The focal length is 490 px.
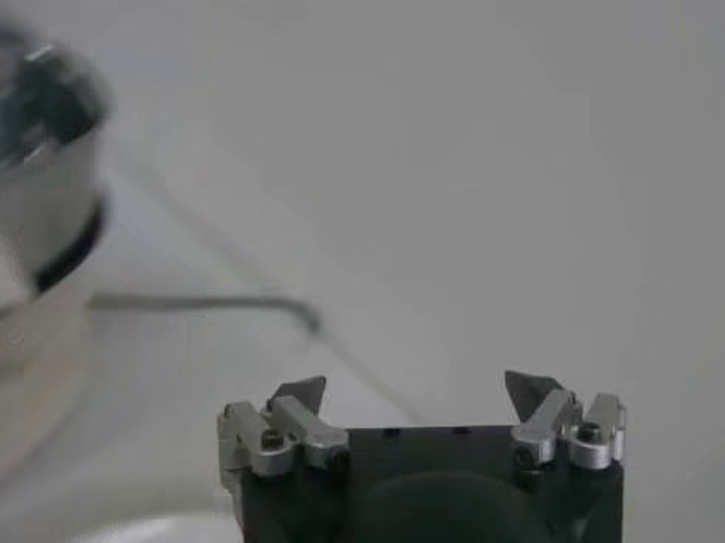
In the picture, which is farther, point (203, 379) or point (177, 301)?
point (177, 301)

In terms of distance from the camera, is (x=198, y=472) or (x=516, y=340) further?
(x=516, y=340)

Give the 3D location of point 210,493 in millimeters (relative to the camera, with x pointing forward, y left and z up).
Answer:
(338, 102, -150)

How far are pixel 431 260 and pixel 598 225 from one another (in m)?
0.150

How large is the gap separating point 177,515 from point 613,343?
0.333m

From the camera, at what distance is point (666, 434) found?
358mm

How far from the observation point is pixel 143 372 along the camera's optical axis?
40.3cm

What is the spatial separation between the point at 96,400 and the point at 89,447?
3.8 cm

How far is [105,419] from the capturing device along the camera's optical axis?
0.364m

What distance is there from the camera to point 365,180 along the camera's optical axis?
48.3 cm

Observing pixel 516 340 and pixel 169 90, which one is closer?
pixel 516 340

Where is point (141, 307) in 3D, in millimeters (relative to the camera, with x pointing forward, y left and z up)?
(453, 196, -32)

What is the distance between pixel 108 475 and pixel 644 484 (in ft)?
1.296

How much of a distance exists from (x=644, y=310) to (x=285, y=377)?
0.992 feet

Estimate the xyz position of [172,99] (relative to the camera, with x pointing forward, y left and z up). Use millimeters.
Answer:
(575, 214, 194)

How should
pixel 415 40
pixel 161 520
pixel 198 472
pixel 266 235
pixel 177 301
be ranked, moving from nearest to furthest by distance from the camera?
pixel 161 520
pixel 198 472
pixel 415 40
pixel 177 301
pixel 266 235

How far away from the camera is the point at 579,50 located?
33.4 cm

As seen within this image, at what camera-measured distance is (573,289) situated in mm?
376

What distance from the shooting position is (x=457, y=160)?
16.13 inches

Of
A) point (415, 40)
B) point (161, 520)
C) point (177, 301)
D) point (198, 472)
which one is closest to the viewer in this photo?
point (161, 520)

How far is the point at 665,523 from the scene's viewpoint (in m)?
0.363

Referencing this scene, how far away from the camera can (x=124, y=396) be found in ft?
1.256

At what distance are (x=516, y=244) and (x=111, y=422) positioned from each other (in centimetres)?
33.2
